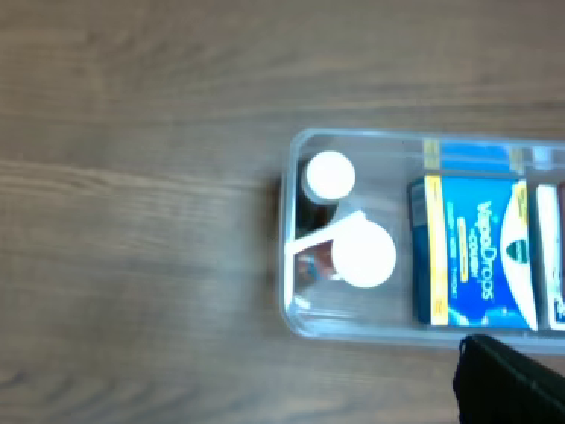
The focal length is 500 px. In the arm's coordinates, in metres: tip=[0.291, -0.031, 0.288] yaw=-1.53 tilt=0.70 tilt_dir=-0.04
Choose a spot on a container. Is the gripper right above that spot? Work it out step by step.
Container: at (333, 310)
Going straight down, the gripper lands at: (193, 311)
Offset right in the image ≈ 0.109 m
Offset up in the image ≈ 0.002 m
Image right, in the arm's axes = (cos(yaw), sin(yaw)) = (cos(-1.53), sin(-1.53)) = (0.041, -0.999)
Image up, in the arm's axes = (-sin(yaw), cos(yaw)) = (0.999, 0.041)
Move = offset right × image right + offset up × image up = 0.109 × (0.041, -0.999) + 0.002 × (0.999, 0.041) = (0.006, -0.109) m
New position = tip + move = (0.291, -0.031) + (0.006, -0.109) = (0.297, -0.140) m
Length of the move = √(0.006² + (-0.109)²) = 0.109 m
Lined up (within 0.02 m)? 0.109 ≥ 0.02, so no
